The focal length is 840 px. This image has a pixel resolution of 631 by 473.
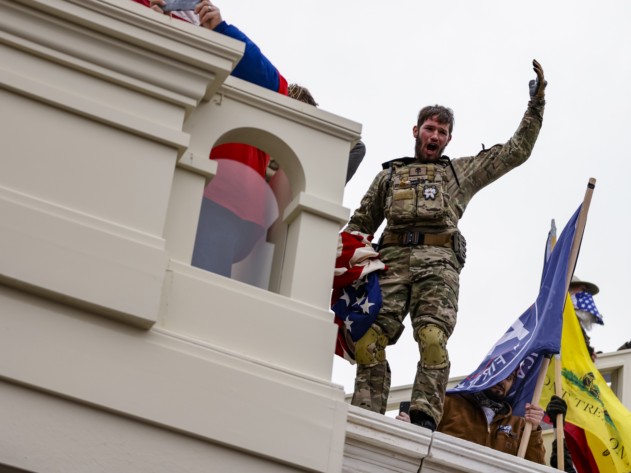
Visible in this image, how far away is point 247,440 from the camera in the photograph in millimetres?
3775

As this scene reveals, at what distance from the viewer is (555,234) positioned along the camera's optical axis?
6.88 m

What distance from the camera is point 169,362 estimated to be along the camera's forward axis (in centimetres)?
374

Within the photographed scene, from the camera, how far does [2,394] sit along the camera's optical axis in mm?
3448

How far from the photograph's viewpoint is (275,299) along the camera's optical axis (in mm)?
4130

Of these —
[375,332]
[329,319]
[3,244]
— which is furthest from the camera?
[375,332]

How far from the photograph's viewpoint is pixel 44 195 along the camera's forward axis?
3.76m

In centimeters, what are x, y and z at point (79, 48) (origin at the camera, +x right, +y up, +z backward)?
(-112, 89, -400)

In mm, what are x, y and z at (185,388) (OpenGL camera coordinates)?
(-575, -672, -3736)

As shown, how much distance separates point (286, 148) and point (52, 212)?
130cm

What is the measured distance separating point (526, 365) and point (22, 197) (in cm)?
399

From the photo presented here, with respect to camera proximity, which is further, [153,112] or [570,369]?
[570,369]

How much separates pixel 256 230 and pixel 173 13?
146 centimetres

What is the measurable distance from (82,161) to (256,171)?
106 cm

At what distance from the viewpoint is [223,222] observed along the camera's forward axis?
172 inches

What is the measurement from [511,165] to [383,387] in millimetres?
1718

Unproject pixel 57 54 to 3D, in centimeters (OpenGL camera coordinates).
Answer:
(-121, 85, -396)

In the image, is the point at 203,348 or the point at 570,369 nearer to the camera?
the point at 203,348

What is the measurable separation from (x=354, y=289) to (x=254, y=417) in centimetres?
152

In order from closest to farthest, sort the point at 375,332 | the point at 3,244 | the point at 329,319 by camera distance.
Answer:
the point at 3,244 < the point at 329,319 < the point at 375,332

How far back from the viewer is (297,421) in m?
3.91

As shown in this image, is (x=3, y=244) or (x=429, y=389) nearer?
(x=3, y=244)

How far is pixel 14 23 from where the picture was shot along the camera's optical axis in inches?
154
